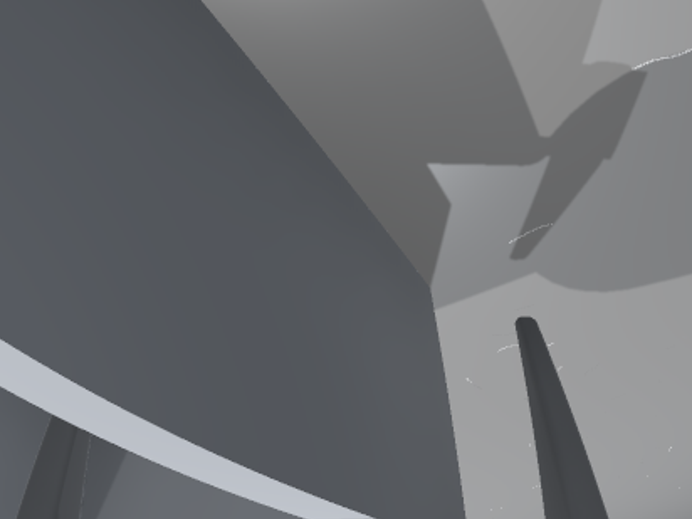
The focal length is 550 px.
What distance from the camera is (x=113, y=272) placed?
0.04 meters

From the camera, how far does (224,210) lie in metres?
0.07

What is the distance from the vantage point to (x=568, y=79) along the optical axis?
94 mm

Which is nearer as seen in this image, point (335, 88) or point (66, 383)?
point (66, 383)

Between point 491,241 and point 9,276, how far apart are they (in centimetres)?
11.2

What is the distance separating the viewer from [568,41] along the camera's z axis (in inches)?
3.47

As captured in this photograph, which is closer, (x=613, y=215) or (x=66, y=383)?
(x=66, y=383)

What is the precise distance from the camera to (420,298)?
0.426ft

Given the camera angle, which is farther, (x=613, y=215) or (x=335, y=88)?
(x=613, y=215)

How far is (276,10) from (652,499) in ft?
1.69

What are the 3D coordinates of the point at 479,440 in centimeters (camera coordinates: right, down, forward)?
(6.0, 8.2, 23.3)

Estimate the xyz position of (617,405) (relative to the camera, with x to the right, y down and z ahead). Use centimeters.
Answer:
(12.1, 6.6, 21.9)

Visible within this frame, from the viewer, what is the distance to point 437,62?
0.09 meters

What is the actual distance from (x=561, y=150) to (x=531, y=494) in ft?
0.96

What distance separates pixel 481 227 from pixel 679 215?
0.184ft

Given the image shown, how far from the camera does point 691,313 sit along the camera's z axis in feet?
0.54

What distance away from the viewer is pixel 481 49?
9.0 cm
